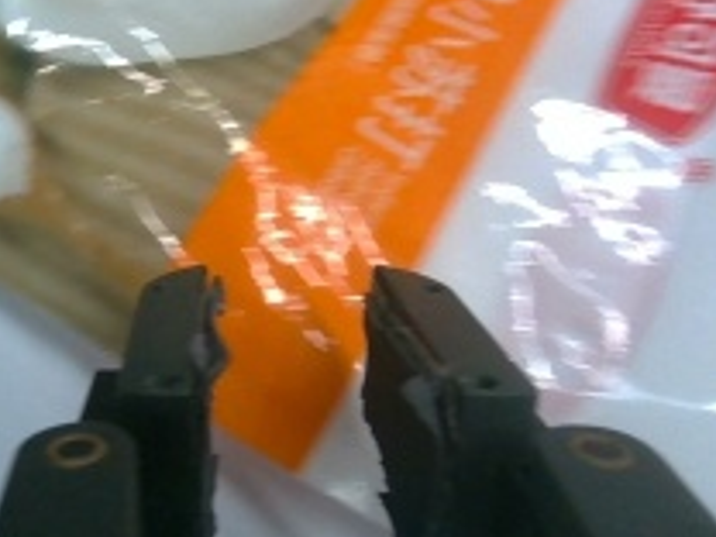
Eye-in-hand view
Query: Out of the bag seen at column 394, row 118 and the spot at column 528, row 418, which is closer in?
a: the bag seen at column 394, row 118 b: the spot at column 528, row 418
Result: b
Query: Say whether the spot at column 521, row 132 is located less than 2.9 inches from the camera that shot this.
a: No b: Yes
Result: a
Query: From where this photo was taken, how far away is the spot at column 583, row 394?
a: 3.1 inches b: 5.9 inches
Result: b
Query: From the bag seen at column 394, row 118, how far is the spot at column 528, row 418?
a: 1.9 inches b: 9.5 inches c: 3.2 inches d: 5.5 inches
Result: c
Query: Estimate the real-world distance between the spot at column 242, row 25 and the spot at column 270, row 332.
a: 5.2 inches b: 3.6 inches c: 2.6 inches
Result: c
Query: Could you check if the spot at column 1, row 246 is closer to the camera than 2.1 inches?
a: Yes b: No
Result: b
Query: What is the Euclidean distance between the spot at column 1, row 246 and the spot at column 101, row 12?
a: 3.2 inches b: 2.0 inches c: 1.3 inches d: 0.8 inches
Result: b
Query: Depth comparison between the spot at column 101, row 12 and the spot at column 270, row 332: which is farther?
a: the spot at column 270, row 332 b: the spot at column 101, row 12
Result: b
